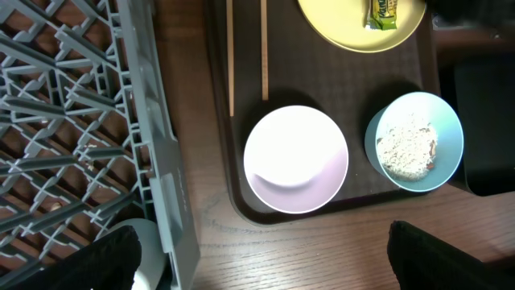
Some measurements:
How long is a straight line from the fingertips to the yellow plate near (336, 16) (centimeters)? Answer: 33.7
